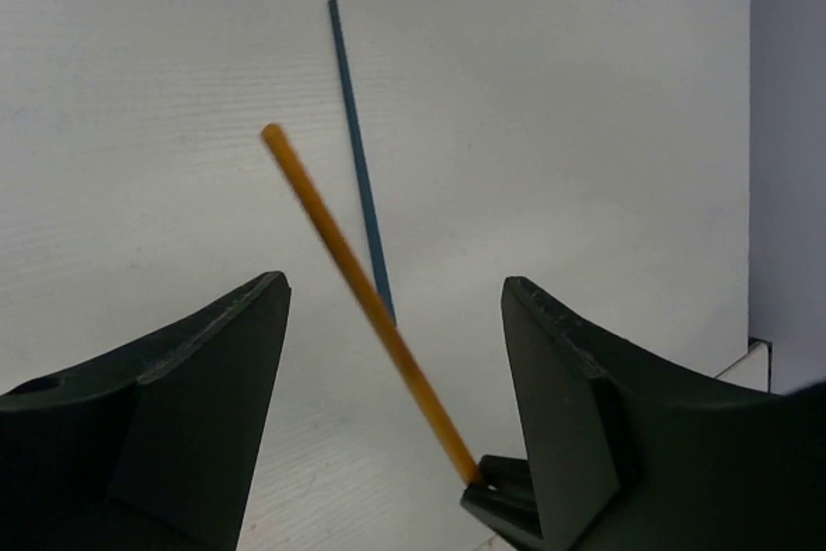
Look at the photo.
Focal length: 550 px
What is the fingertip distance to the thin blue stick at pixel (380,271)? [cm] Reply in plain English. 16.9 cm, roughly.
